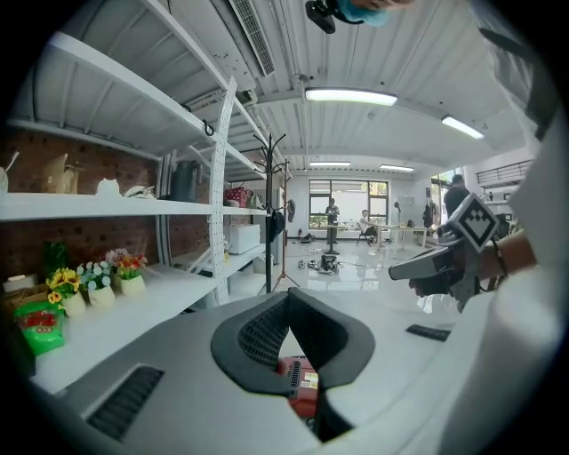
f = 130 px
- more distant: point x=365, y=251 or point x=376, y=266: Point x=365, y=251
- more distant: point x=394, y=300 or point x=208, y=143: Point x=394, y=300
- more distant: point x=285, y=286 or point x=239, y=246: Point x=285, y=286
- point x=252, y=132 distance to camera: 120 centimeters
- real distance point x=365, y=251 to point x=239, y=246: 357 centimeters
